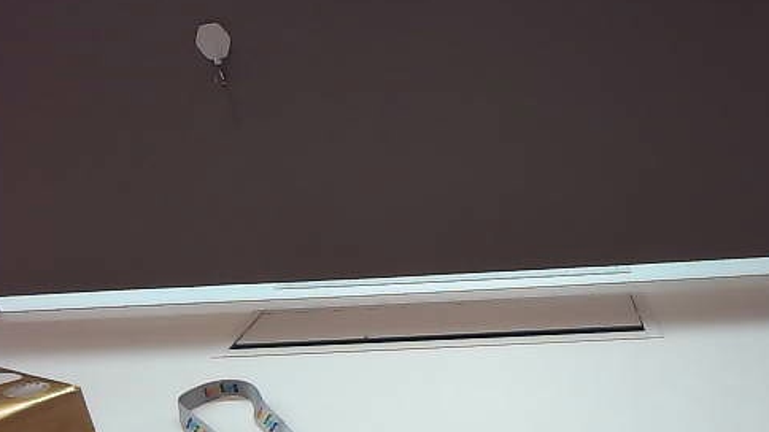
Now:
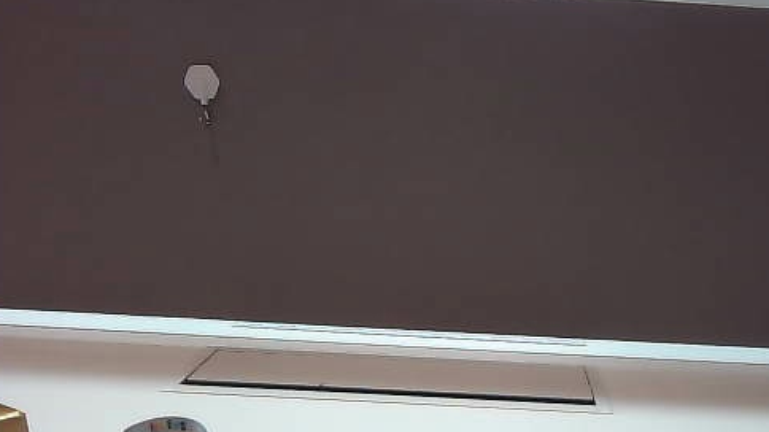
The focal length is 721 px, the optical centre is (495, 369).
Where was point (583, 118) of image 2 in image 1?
[607, 28]
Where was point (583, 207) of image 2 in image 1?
[615, 125]
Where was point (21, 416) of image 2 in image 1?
[77, 391]
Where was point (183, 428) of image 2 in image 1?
[236, 390]
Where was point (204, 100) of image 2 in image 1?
[217, 60]
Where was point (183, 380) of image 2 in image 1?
[232, 345]
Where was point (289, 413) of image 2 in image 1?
[337, 367]
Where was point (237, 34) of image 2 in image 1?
out of view
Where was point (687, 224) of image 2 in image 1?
[727, 130]
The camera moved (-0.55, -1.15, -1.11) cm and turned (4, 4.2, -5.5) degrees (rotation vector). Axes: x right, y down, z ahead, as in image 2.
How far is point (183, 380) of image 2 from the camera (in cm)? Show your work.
In image 1: (232, 345)
Lens distortion: small
Without the rotation = (232, 345) rotated by (-4, -4.2, 5.5) degrees = (172, 367)
Parallax in y = 367 - 380 = -13 px
Pixels from centre = 367 - 369 = -2 px
Depth = (focal length * move down - pixels from centre * move ahead) / parallax = (721 * (-1.15) - (-2) * (-1.11)) / (-13) = (-829.15 - 2.22) / (-13) = -831.37 / (-13) = 64.0 cm
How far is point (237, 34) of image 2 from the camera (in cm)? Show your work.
In image 1: out of view, so can't triangulate
Depth ≈ 64.1 cm
